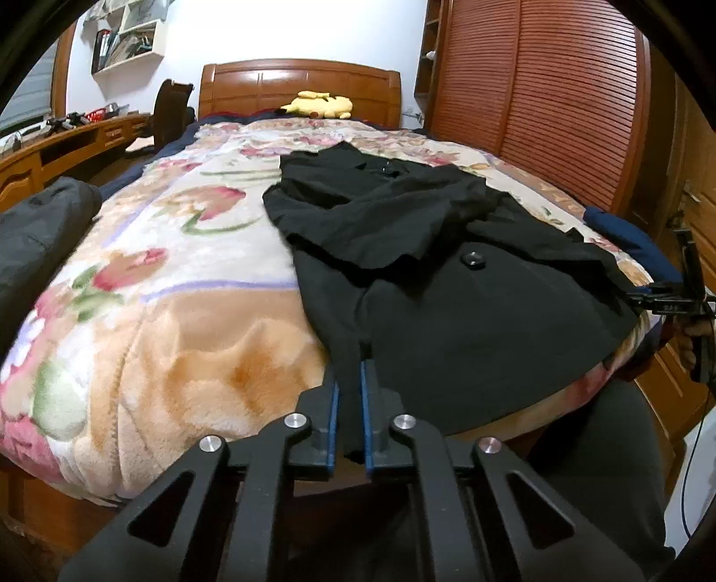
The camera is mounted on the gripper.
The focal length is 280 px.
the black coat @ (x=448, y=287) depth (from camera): 18.0 cm.
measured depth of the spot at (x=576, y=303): 17.7 cm.
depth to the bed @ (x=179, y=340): 12.6 cm.
